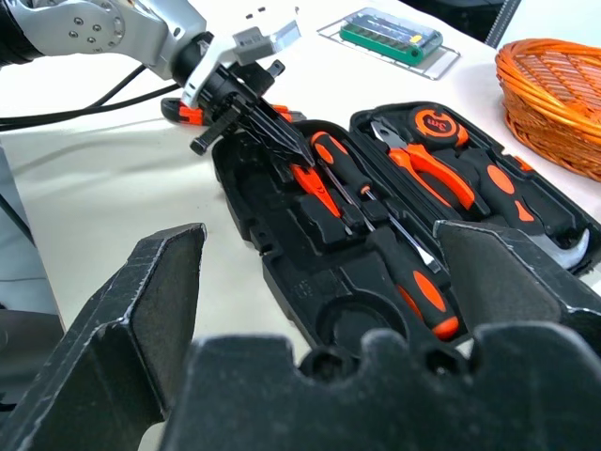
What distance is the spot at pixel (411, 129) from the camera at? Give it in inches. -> 15.0
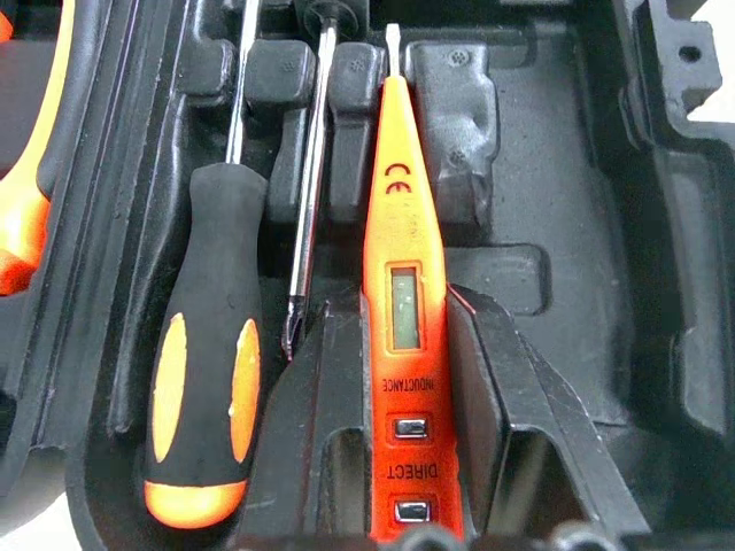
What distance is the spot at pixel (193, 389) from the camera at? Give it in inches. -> 3.6
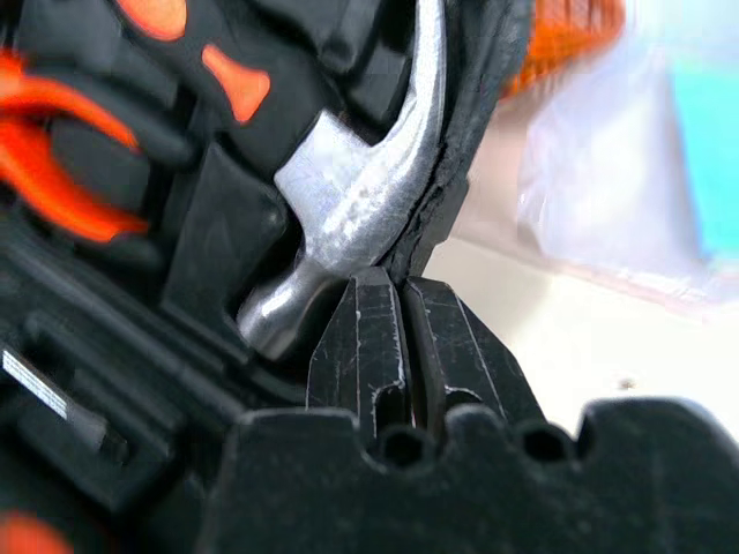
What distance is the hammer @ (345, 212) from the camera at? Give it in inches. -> 4.6
